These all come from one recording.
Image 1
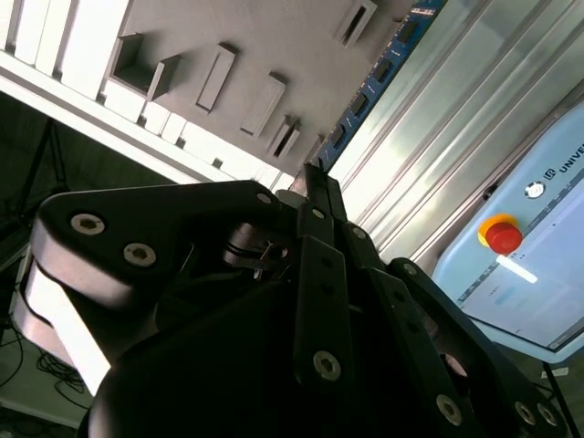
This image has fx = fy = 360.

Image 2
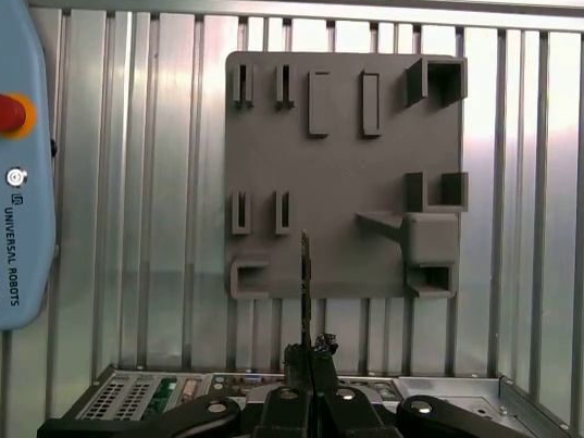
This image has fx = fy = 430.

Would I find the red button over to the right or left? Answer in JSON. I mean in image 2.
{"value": "left"}
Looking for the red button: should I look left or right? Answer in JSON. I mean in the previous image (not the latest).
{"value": "right"}
